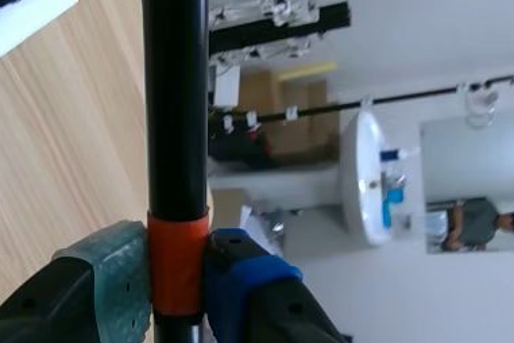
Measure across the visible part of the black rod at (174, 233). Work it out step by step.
Real span ≈ 1.2 cm
Endpoints: (147, 233), (207, 233)
Apparent span = 207 - 147 = 60 px
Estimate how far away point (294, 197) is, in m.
2.310
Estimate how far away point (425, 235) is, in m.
2.227
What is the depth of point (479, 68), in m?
2.170
